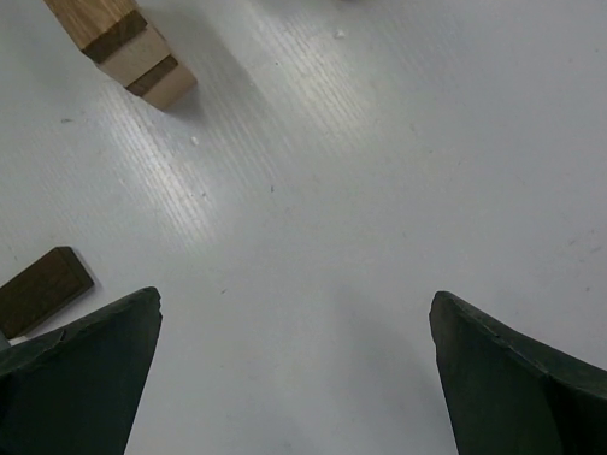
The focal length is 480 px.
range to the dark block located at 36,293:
11.2 in
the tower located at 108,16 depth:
8.0 in
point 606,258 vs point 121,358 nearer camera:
point 121,358
